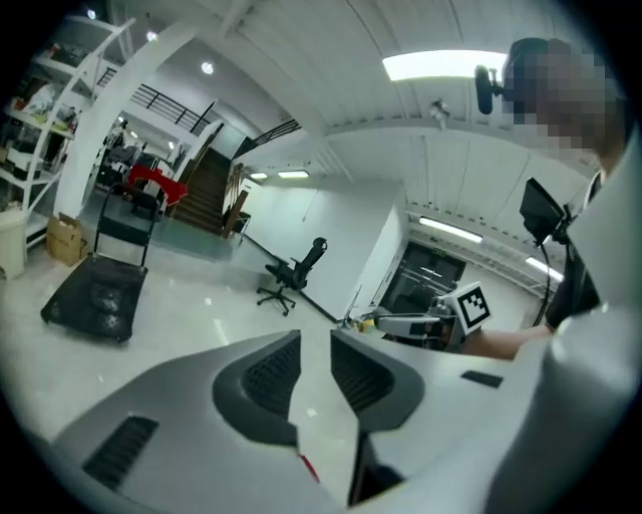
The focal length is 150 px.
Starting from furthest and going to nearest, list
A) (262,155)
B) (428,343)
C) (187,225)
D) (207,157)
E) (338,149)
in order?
(207,157), (262,155), (187,225), (338,149), (428,343)

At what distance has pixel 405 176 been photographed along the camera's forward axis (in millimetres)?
2214

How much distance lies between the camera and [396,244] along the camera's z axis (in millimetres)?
3354

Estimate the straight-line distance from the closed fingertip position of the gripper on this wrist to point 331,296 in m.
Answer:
2.637

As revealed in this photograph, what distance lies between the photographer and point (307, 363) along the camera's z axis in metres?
1.268

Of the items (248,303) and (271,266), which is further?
(271,266)

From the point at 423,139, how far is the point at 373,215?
1.445 m

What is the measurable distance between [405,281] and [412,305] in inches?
137.63

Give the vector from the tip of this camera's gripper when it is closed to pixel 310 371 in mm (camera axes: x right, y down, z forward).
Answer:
(-79, 977, 1064)

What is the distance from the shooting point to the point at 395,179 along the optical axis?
2.439 metres

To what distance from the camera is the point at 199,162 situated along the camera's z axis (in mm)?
3575

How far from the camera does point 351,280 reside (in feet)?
8.253

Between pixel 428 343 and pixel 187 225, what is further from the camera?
pixel 187 225

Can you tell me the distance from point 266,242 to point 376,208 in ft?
10.403

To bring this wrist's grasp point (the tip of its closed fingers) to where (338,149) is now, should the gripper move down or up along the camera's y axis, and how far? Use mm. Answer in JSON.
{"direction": "up", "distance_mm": 1911}

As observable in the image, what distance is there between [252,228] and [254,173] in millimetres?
2294

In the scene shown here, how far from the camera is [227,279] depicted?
6.349ft

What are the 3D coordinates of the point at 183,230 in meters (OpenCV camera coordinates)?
(-2.439, -0.496, 2.172)

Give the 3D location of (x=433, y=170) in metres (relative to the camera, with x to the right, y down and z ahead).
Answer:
(1.699, -1.292, 1.723)

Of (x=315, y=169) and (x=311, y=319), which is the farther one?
(x=315, y=169)

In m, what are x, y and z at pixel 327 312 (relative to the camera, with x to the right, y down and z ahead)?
(0.165, 0.994, 2.635)

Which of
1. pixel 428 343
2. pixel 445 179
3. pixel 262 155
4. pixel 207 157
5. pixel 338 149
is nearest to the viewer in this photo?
pixel 428 343

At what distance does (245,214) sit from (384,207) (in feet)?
11.317

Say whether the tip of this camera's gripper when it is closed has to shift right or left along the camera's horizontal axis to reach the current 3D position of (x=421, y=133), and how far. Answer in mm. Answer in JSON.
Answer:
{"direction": "right", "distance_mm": 1098}

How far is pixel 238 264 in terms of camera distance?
2.147m

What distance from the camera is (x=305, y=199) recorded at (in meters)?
3.782

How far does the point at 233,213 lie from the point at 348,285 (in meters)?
3.047
